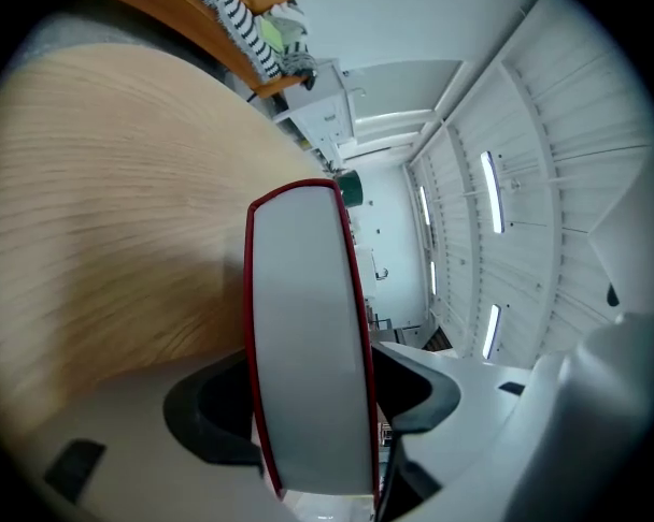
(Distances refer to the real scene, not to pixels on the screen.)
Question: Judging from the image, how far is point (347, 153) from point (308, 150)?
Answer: Straight line: 1.94 m.

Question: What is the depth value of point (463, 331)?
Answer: Depth: 3.25 m.

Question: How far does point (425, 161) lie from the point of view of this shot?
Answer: Point (425, 161) sits about 3.52 m away.

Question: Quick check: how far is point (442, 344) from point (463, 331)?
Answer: My estimate is 1.13 m.

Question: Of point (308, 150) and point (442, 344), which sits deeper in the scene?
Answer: Point (442, 344).

